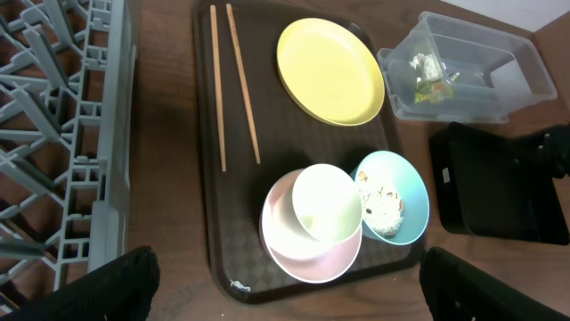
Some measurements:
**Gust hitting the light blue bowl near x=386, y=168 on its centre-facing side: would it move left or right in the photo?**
right

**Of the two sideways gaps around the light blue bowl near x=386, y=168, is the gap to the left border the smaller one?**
no

